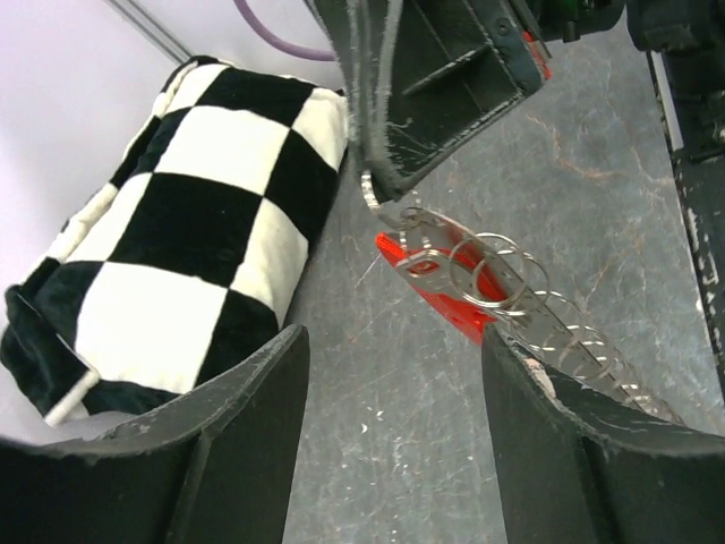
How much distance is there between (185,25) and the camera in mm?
900

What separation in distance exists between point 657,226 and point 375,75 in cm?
40.4

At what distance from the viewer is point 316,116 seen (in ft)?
2.714

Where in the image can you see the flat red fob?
[459,312]

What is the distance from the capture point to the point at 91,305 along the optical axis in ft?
2.002

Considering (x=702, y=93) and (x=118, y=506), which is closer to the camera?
(x=118, y=506)

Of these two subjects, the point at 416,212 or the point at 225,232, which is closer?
the point at 416,212

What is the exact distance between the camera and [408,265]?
15.6 cm

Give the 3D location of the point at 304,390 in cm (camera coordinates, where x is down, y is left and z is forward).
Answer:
(3.4, 1.6, 14.2)

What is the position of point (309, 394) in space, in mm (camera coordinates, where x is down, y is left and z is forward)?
(159, 66, 638)

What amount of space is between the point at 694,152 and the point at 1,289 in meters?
0.817

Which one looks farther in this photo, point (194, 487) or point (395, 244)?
point (395, 244)

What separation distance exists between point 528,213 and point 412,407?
256 mm

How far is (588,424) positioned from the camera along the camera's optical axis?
73 millimetres

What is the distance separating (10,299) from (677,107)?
78.5 centimetres

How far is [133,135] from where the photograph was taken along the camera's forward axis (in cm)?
83.9

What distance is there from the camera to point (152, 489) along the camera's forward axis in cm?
5.6

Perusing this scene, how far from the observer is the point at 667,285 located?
0.410m
